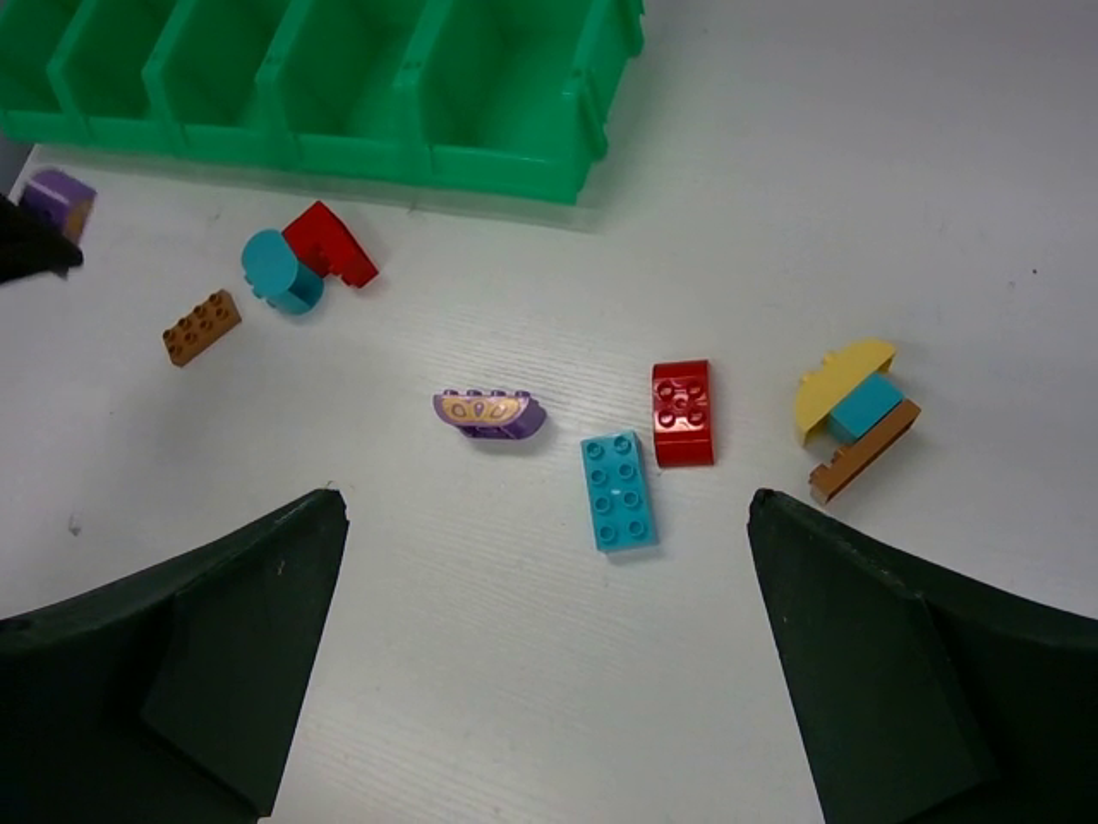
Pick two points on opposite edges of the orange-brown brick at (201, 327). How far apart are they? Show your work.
Actual size ≈ 6.7 cm
Edge pixels: (169, 353), (233, 302)
Size in pixels = sqrt((233 - 169)^2 + (353 - 302)^2) = 82 px
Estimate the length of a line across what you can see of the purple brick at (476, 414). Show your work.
Actual size ≈ 6.4 cm
Edge pixels: (438, 414), (544, 414)
Size in pixels = 544 - 438 = 106 px
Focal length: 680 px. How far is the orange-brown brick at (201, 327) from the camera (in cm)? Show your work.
Distance from the camera = focal length * actual size / size in pixels = 680 * 6.7 / 82 = 55.6 cm
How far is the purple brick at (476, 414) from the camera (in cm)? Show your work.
Distance from the camera = focal length * actual size / size in pixels = 680 * 6.4 / 106 = 41.1 cm
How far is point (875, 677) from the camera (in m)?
0.090
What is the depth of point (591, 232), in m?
0.451
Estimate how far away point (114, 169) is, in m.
0.633
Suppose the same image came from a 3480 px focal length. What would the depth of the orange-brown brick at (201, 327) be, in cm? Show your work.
Distance from the camera = focal length * actual size / size in pixels = 3480 * 6.7 / 82 = 284.3 cm
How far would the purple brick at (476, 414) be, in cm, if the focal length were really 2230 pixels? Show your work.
Distance from the camera = focal length * actual size / size in pixels = 2230 * 6.4 / 106 = 134.6 cm
